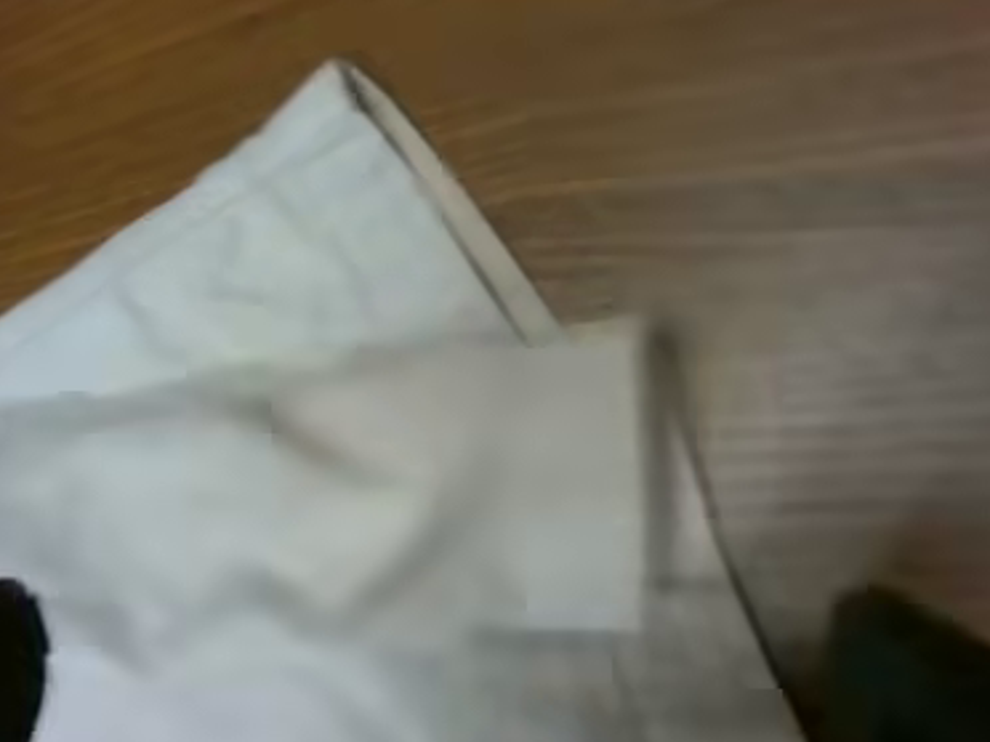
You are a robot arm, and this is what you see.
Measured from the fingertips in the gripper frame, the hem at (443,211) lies zero centimetres right, zero centimetres up and fourteen centimetres forward.
